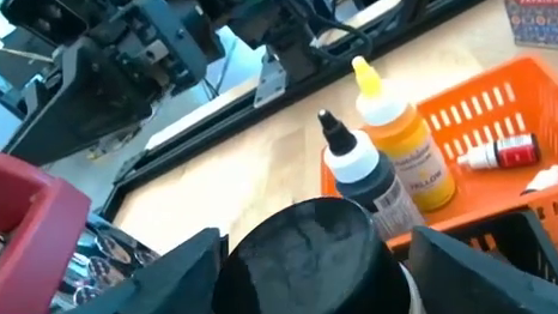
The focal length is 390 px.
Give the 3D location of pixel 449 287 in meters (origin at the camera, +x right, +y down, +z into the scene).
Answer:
(0.038, 0.029, 0.085)

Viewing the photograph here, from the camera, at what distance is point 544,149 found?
0.824 feet

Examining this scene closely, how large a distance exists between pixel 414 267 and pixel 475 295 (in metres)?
0.028

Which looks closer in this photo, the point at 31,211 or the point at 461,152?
the point at 31,211

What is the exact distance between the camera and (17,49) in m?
3.820

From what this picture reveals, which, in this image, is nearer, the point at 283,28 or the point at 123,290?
the point at 123,290

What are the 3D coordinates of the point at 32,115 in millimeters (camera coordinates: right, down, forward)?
(-146, -24, 230)

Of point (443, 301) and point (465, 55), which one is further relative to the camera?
point (465, 55)

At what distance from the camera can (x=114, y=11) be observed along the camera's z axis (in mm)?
266

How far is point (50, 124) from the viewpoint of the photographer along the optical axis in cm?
22.4

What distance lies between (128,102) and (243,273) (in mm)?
184

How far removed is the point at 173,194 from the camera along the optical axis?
1.757ft

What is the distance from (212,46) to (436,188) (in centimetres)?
23.0

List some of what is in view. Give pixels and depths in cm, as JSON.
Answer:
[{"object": "dark squeeze bottle", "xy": [363, 175], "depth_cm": 20.7}, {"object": "dark-lidded jar", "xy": [313, 277], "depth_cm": 8.4}, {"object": "yellow squeeze bottle", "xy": [407, 146], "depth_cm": 23.5}]

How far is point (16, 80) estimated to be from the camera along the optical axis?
3.874 m

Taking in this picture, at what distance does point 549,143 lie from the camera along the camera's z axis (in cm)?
24.7

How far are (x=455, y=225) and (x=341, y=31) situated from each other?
41.5cm

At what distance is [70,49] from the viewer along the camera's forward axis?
239 mm
